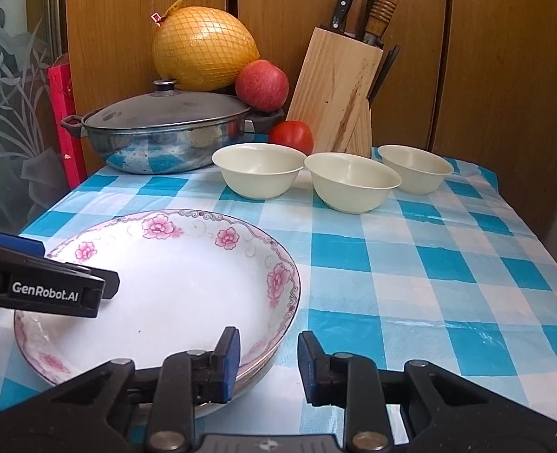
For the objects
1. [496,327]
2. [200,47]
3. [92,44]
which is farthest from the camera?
[92,44]

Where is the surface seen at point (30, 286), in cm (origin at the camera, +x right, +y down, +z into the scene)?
(-10.1, 2.2, 11.3)

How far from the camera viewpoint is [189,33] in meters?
0.44

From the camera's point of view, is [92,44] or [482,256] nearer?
[482,256]

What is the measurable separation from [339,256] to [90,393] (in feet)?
0.91

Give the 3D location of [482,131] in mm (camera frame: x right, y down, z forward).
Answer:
(402, -196, 583)

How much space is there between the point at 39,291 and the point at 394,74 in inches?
24.55

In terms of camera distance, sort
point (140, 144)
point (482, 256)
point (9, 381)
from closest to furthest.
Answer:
point (9, 381), point (482, 256), point (140, 144)

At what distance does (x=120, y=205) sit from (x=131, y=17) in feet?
1.44

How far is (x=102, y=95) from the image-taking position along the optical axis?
25.60 inches

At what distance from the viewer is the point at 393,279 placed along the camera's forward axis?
0.30 m

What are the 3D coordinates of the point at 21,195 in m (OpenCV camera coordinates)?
(-0.651, -0.095, 0.705)

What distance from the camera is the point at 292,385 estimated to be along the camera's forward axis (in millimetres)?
200

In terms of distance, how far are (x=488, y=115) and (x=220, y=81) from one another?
1.646 feet

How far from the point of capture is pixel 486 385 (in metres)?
0.20

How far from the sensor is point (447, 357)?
22.1 cm

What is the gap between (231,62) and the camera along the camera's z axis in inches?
19.21

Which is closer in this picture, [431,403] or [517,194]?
[431,403]

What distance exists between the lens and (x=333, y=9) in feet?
1.69

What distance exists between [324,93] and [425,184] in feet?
0.70

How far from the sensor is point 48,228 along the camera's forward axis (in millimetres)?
340

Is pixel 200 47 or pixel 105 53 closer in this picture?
pixel 200 47

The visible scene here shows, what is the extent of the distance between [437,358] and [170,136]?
1.261ft
